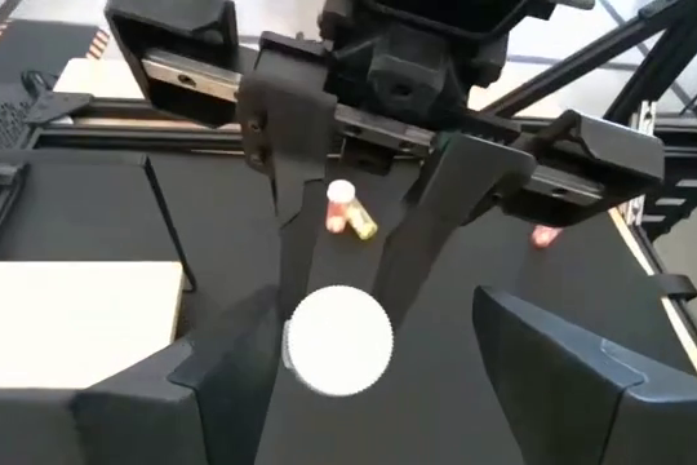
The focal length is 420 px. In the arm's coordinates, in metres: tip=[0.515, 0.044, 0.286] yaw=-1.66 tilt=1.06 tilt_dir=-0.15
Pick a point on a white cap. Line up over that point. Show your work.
White cap: at (337, 339)
Going straight down, the gripper lands at: (378, 310)
Error right in the picture ≈ -0.010 m
Error up in the picture ≈ -0.008 m
Picture right, in the arm's axes = (cos(yaw), sin(yaw)) = (cos(-1.66), sin(-1.66)) = (-0.089, -0.996)
Picture up, in the arm's axes = (-sin(yaw), cos(yaw)) = (0.996, -0.089)
Move = error right * picture right + error up * picture up = -0.010 * (-0.089, -0.996) + (-0.008) * (0.996, -0.089) = (-0.007, 0.011) m
Goal = tip + move = (0.515, 0.044) + (-0.007, 0.011) = (0.508, 0.055) m
Length of the move = sqrt((-0.007)^2 + 0.011^2) = 0.013 m
Lined up to begin with (within 0.02 m)? 0.013 < 0.02, so yes
